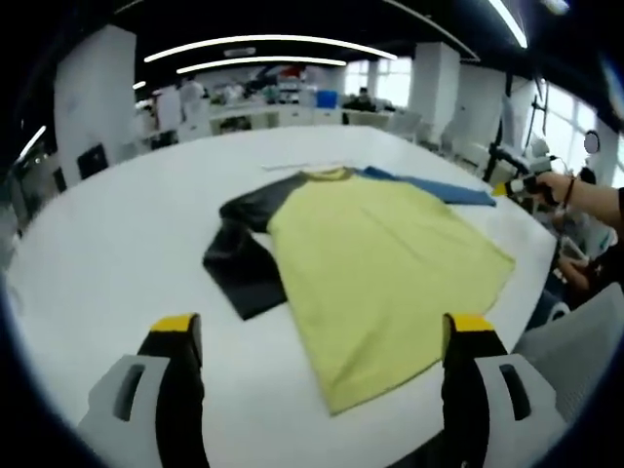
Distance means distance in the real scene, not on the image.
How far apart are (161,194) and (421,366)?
22.74 inches

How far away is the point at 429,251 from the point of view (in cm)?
27.5

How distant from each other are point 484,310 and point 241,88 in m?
6.425

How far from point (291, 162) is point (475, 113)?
484.6 centimetres

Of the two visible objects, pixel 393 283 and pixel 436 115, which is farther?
pixel 436 115

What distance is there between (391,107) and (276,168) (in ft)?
13.473

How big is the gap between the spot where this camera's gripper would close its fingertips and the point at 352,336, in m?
0.080

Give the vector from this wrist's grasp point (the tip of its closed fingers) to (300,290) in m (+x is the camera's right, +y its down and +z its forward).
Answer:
(-0.018, 0.016, 0.092)

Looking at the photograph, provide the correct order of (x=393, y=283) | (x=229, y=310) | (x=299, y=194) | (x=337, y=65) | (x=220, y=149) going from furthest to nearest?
1. (x=337, y=65)
2. (x=220, y=149)
3. (x=299, y=194)
4. (x=393, y=283)
5. (x=229, y=310)

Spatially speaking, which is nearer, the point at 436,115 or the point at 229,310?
the point at 229,310

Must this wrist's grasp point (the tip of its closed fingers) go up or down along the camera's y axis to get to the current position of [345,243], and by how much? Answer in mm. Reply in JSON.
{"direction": "up", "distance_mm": 30}

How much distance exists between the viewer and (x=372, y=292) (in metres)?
0.217

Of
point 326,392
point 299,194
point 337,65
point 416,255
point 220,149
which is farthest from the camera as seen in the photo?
point 337,65

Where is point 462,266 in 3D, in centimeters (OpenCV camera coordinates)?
(20.9, 5.6, 24.8)

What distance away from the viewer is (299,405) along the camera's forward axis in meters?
0.120

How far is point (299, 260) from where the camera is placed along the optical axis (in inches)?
9.86

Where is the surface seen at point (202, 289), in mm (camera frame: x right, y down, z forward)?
(-137, 71, 206)

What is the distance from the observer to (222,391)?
12.0 cm

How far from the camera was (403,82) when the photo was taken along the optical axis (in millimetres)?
3903

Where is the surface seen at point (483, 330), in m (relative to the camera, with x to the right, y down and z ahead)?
(0.076, 0.048, 0.065)

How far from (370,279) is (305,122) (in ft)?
7.750

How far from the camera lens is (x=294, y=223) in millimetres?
310

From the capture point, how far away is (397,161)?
612 millimetres

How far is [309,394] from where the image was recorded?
0.422ft

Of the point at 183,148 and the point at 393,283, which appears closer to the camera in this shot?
the point at 393,283

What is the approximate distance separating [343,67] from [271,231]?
7023mm

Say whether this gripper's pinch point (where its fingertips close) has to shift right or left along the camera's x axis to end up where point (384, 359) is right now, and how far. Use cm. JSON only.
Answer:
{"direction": "right", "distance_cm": 6.1}
